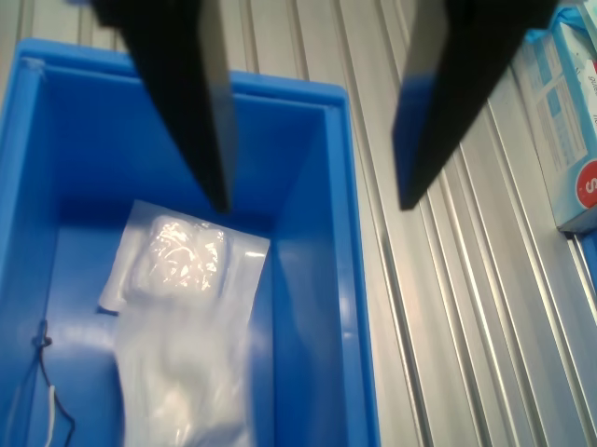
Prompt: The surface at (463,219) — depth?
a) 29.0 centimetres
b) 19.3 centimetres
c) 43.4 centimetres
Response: c) 43.4 centimetres

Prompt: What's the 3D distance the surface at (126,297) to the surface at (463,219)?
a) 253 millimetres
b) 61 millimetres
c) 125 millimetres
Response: a) 253 millimetres

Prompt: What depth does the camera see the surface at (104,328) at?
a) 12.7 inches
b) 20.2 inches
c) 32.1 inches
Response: a) 12.7 inches

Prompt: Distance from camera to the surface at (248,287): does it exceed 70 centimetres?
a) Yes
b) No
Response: b) No

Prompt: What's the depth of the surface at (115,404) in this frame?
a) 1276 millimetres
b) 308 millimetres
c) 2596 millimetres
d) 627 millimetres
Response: b) 308 millimetres

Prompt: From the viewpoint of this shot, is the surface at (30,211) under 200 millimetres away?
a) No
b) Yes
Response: a) No

